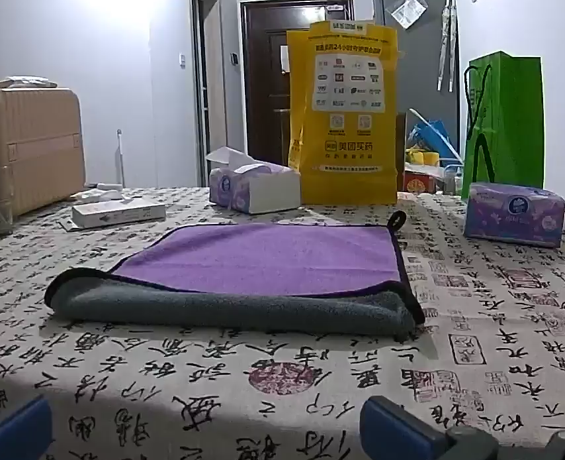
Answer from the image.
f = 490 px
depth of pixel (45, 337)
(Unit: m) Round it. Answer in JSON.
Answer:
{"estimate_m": 0.33}
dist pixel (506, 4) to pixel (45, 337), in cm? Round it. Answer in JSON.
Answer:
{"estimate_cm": 220}
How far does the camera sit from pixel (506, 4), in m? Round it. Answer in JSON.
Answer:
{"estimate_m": 1.84}
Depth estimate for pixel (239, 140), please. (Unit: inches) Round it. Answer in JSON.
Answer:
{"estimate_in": 201}
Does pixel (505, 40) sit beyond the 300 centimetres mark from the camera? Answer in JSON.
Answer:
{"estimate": false}
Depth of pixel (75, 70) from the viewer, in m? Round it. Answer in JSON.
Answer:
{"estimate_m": 3.11}
